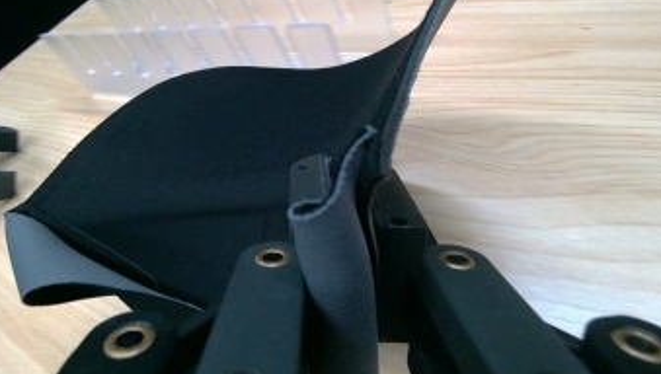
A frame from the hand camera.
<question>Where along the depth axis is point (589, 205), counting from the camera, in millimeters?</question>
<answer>About 191 mm from the camera.</answer>
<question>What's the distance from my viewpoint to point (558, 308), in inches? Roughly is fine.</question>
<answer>Close to 7 in.</answer>
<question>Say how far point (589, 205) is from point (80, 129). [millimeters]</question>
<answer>Roughly 379 mm in a straight line.</answer>
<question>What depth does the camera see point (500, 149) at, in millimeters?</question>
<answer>The camera is 220 mm from point (500, 149).</answer>
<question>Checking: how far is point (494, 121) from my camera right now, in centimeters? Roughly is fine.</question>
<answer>23 cm or so.</answer>
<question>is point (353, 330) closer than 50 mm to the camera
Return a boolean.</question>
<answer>False</answer>
